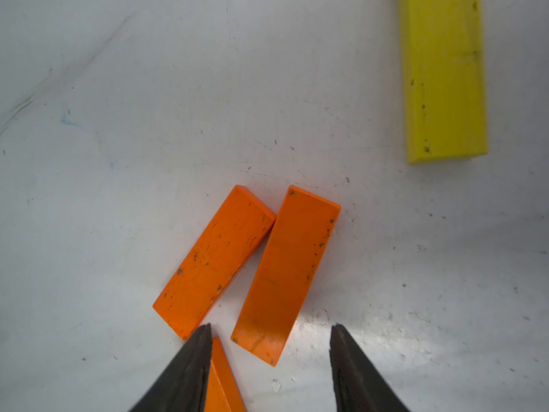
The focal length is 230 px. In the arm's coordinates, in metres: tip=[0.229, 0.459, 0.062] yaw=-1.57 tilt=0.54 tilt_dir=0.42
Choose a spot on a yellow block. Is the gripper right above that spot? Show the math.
Yellow block: at (445, 78)
Where the gripper would land: (285, 308)
Offset right in the image: about 0.074 m
Offset up in the image: about 0.104 m
Image right, in the arm's axes = (cos(yaw), sin(yaw)) = (cos(-1.57), sin(-1.57)) = (0.001, -1.000)
Image up, in the arm's axes = (-sin(yaw), cos(yaw)) = (1.000, 0.001)
Move = offset right * image right + offset up * image up = 0.074 * (0.001, -1.000) + 0.104 * (1.000, 0.001) = (0.104, -0.074) m
Target = tip + move = (0.229, 0.459) + (0.104, -0.074) = (0.333, 0.385) m
Distance to move = sqrt(0.104^2 + (-0.074)^2) = 0.128 m
Lined up (within 0.02 m)? 0.128 >= 0.02, so no
